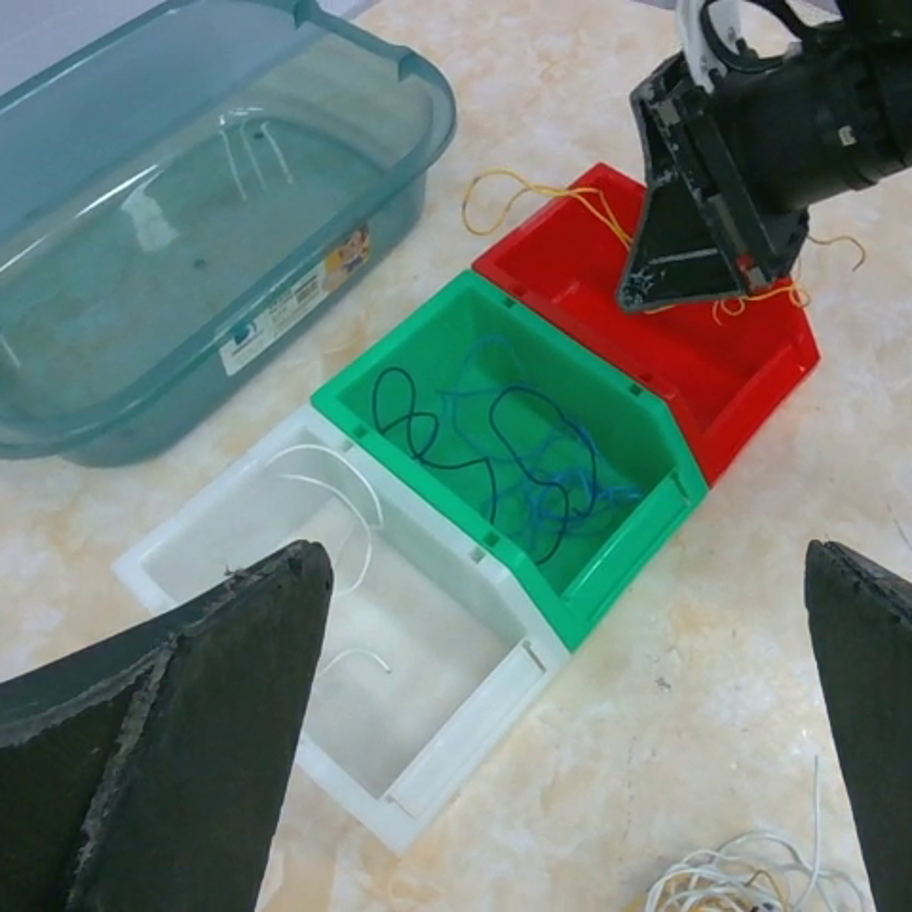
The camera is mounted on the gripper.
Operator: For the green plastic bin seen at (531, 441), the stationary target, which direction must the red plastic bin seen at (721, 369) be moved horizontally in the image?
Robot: left
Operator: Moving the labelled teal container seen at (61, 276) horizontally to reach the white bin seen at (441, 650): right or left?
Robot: right
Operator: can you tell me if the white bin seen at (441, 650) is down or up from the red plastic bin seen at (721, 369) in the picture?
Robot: down
